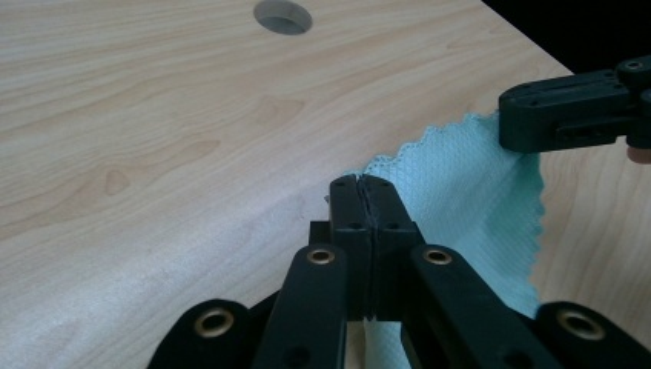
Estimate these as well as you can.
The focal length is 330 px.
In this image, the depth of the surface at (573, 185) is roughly 26cm.
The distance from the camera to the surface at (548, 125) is 13cm.
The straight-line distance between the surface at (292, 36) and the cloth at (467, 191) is 20cm.
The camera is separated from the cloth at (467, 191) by 13cm.
